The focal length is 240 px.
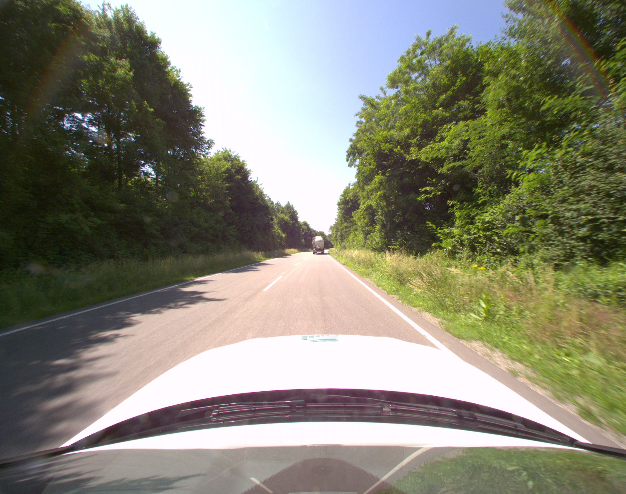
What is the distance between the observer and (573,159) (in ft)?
19.5

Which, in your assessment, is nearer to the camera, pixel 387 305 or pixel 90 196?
pixel 387 305

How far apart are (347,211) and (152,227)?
123 ft

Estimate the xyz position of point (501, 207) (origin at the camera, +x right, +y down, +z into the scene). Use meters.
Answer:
(6.94, -1.45, 8.51)

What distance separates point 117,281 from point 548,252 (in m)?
14.0

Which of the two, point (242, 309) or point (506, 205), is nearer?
point (242, 309)

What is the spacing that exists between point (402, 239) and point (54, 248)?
63.4 ft

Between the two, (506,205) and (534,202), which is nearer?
(534,202)

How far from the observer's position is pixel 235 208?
3755 centimetres

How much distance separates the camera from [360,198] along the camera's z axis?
21.6 metres

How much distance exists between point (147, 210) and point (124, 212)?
2382mm

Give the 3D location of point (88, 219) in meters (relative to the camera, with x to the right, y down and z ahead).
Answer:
(-10.29, -1.24, 10.95)

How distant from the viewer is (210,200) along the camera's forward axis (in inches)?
1174

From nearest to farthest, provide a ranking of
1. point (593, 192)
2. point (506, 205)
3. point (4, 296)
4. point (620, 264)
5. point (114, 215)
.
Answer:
point (620, 264)
point (593, 192)
point (4, 296)
point (506, 205)
point (114, 215)

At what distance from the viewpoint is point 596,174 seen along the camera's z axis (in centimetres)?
521

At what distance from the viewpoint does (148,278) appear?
10128 mm

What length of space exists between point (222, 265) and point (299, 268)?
6.09 meters

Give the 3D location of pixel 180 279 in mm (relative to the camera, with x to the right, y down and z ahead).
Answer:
(-6225, 1496, 11203)

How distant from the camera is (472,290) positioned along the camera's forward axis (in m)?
5.17

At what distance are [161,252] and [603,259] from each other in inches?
816

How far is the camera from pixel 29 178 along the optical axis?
8.88 metres

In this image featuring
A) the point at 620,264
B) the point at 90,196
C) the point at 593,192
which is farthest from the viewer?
the point at 90,196

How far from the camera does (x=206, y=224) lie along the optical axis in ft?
73.6
